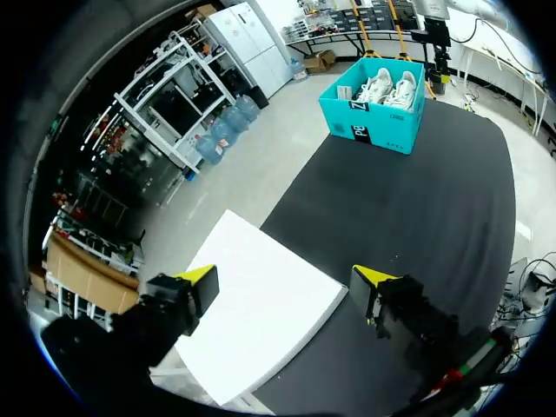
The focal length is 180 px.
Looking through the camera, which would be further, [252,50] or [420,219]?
[252,50]

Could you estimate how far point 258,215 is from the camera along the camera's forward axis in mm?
1624

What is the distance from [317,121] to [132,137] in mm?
2975

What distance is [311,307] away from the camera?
239 millimetres

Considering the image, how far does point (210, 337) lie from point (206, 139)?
2.415 meters

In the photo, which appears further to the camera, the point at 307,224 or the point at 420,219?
the point at 307,224

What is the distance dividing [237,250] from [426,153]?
0.572 meters

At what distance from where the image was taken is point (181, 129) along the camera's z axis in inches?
82.86

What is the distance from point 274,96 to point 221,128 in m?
1.162

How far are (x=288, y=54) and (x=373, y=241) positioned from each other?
3.470 metres

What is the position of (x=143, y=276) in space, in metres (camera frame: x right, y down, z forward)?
(-2.142, 1.124, 2.057)

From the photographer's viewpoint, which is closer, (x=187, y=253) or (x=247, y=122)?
(x=187, y=253)

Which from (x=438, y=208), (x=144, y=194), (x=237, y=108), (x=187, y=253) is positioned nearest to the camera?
(x=438, y=208)

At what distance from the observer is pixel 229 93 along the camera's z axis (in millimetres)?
2336

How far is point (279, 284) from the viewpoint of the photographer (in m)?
0.281

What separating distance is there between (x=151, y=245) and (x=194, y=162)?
1.502m

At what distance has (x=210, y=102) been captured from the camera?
230.6 centimetres

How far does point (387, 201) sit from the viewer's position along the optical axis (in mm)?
402

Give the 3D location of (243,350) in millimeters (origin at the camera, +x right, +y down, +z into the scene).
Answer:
(-68, 257, 239)

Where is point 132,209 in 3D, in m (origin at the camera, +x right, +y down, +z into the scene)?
(-3.171, 0.122, 2.909)

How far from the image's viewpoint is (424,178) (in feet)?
1.238

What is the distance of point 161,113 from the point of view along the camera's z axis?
1.793 meters

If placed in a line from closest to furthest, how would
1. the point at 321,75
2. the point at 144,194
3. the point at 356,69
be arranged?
the point at 356,69
the point at 321,75
the point at 144,194
